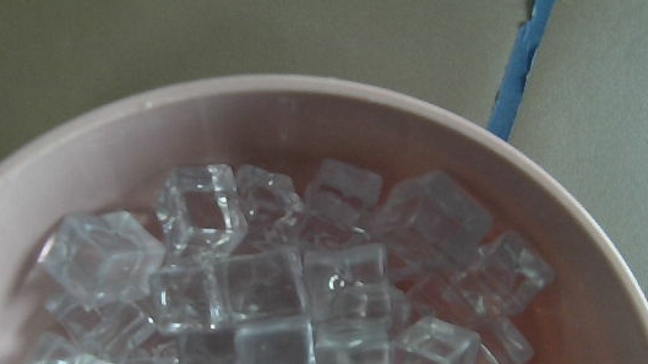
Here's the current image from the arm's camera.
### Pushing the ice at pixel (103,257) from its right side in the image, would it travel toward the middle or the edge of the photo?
the edge

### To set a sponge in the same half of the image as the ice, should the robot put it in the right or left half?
left

